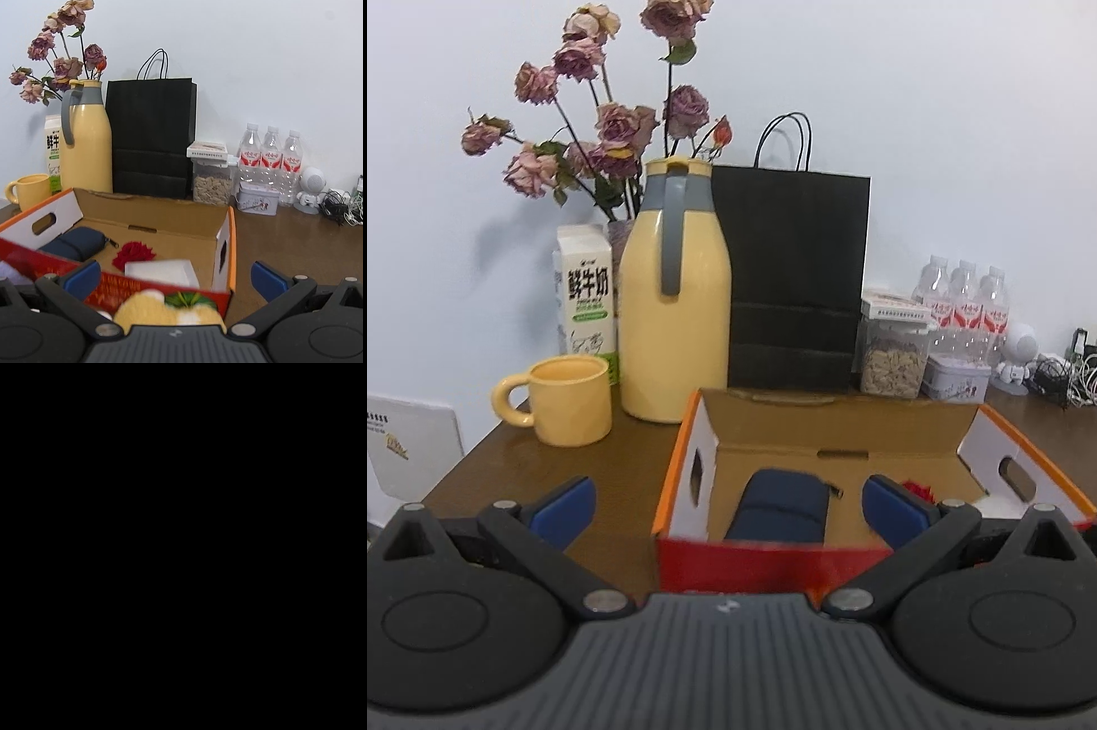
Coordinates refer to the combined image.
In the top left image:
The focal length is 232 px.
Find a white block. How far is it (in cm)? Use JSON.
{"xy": [160, 272], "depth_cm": 26.7}
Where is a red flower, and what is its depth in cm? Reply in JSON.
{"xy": [134, 254], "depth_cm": 32.1}
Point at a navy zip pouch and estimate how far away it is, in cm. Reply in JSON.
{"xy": [77, 243], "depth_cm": 33.6}
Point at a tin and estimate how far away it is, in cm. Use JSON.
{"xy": [259, 201], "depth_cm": 56.3}
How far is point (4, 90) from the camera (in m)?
0.758
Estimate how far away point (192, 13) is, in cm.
52.9
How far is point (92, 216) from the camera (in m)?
0.471
